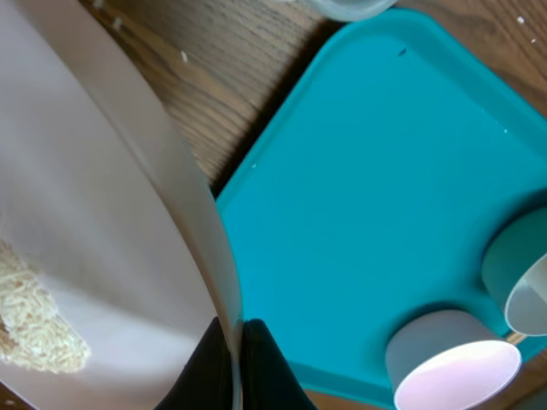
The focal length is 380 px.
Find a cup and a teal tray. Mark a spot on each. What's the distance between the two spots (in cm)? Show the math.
Cup: at (452, 363), depth ≈ 34.0 cm
Teal tray: at (405, 155), depth ≈ 26.8 cm
Difference across the image ≈ 19.4 cm
Depth difference = 34.0 - 26.8 = 7.2 cm
Distance = √(difference across the image² + depth difference²) = √(19.4² + 7.2²) = 20.7 cm
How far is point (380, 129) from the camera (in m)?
0.254
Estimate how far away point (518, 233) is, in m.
0.308
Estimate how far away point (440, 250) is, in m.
0.324
